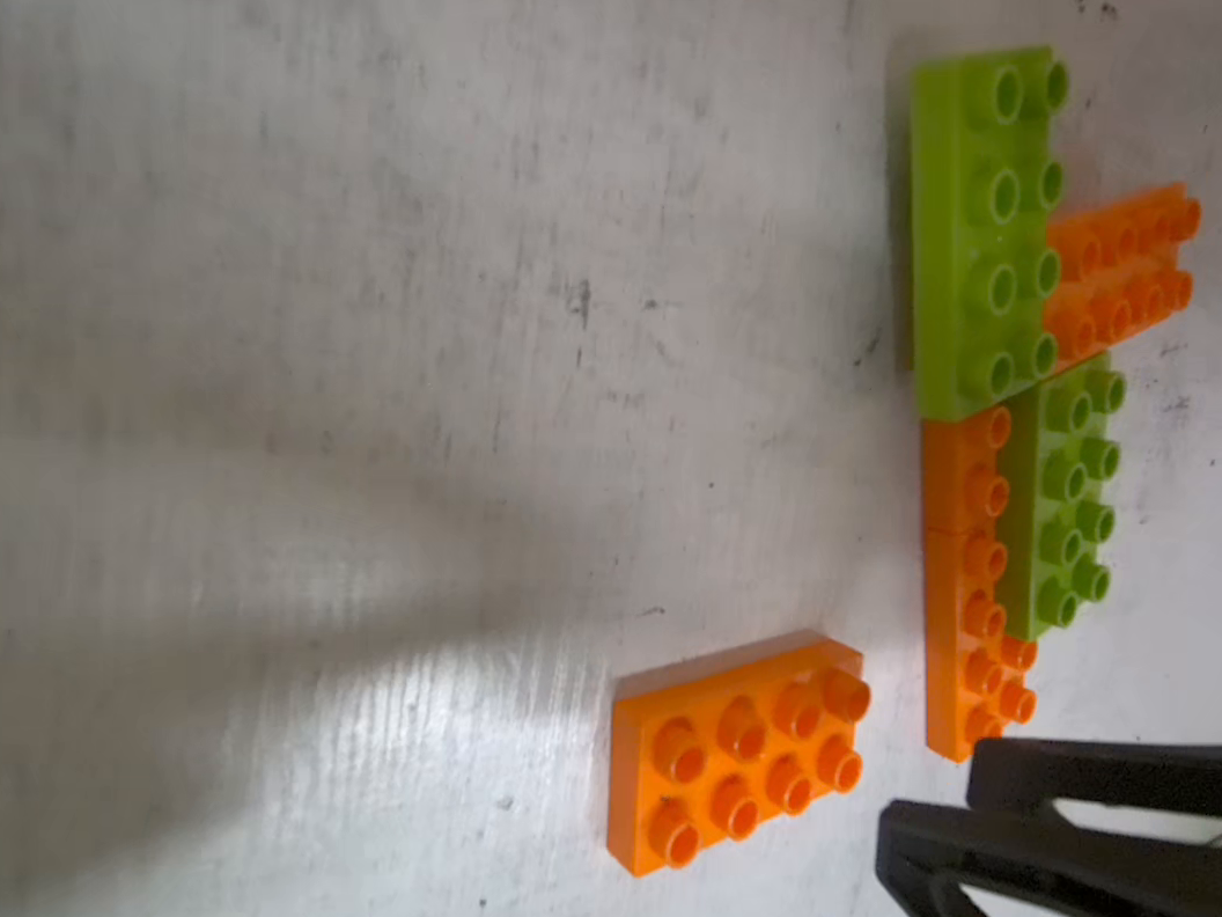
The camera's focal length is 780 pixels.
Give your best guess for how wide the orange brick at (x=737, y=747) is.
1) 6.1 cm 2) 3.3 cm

2) 3.3 cm

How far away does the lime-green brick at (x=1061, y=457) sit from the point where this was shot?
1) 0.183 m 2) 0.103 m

1) 0.183 m

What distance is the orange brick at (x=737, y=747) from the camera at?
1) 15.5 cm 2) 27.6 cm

1) 15.5 cm

